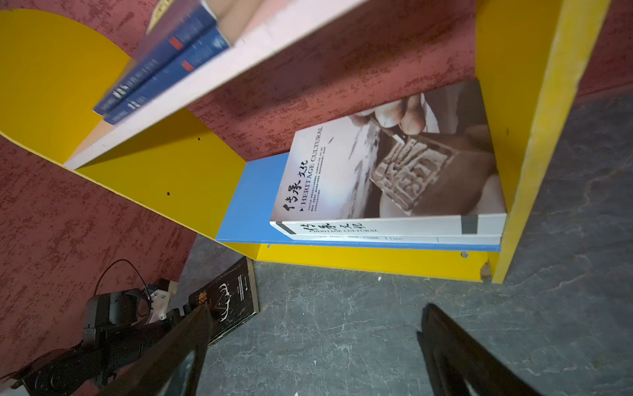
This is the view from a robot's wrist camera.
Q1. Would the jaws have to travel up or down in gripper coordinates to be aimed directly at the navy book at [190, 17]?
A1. up

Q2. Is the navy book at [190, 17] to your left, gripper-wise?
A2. yep

